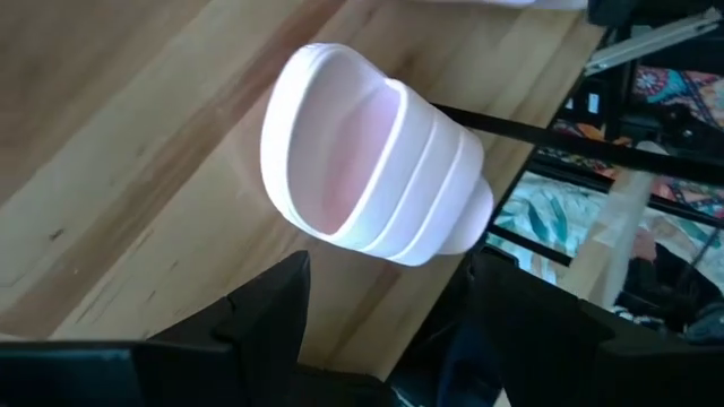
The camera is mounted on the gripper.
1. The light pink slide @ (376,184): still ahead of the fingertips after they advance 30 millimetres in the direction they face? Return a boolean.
true
